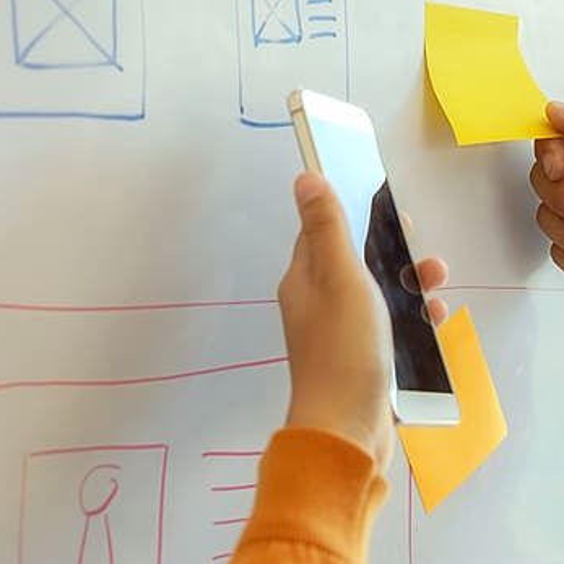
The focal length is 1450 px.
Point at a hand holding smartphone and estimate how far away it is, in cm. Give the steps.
Location: (379, 246)
Opposite edges: (314, 93), (444, 425)
Span in pixels = sqrt((444 - 314)^2 + (425 - 93)^2) = 357 px
Physical span: about 13.3 cm
Depth = focal length * physical span / span in pixels = 1450 * 13.3 / 357 = 54.0 cm
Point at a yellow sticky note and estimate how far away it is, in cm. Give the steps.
Location: (473, 426)
Opposite edges: (433, 511), (468, 308)
Span in pixels = sqrt((468 - 433)^2 + (511 - 308)^2) = 206 px
Physical span: about 8.7 cm
Depth = focal length * physical span / span in pixels = 1450 * 8.7 / 206 = 61.2 cm
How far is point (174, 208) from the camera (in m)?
0.541
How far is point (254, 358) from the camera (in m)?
0.565
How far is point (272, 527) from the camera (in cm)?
45.3
